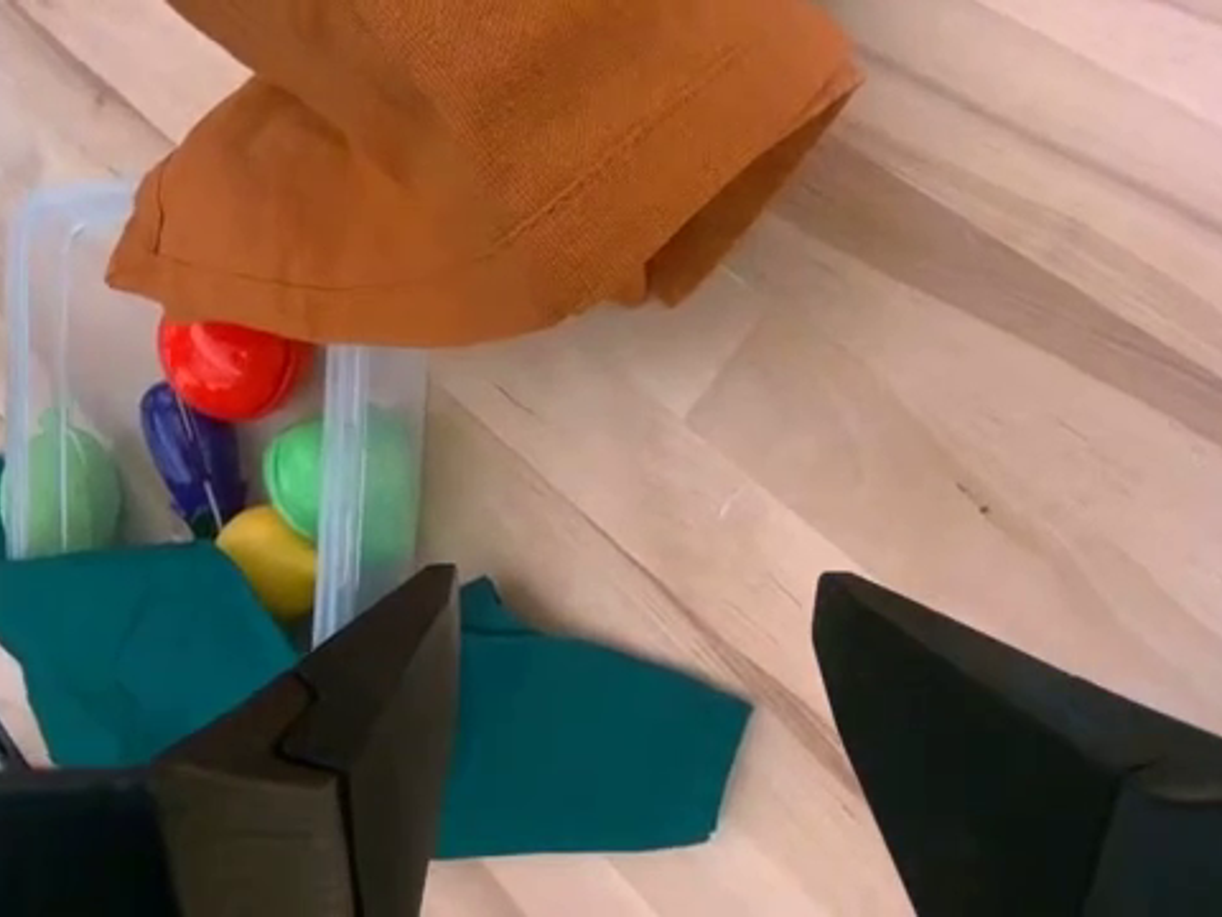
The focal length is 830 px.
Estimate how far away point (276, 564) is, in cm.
29.9
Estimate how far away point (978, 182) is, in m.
0.224
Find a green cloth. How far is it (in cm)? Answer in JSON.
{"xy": [136, 627], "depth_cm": 28.4}
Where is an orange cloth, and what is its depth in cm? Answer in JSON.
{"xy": [482, 164], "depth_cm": 10.1}
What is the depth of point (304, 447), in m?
0.278
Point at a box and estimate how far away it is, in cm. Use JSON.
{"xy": [85, 365], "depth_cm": 33.8}
